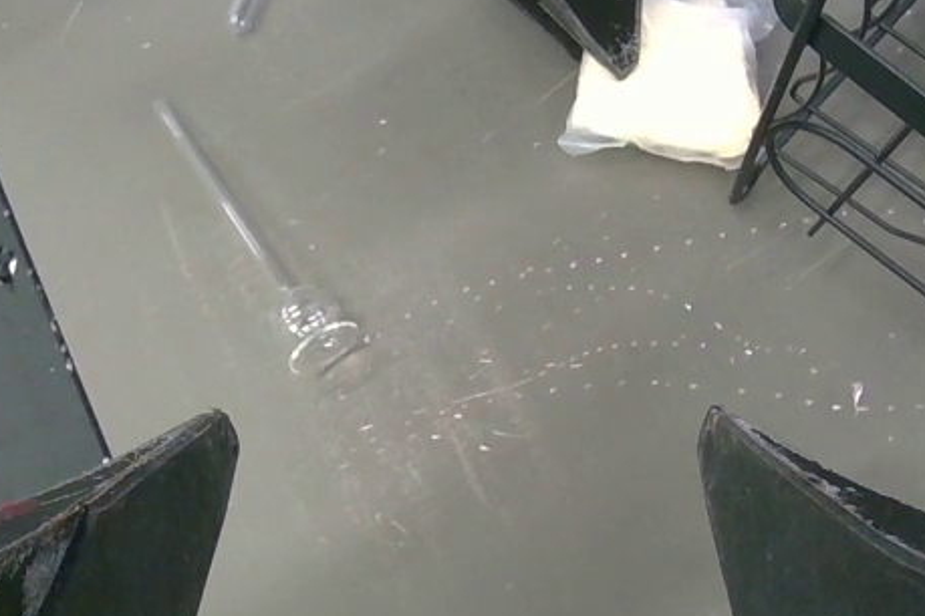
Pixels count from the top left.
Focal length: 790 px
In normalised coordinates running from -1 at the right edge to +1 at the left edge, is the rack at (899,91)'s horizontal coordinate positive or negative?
negative
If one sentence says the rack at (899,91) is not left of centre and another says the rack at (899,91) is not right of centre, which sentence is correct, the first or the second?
the first
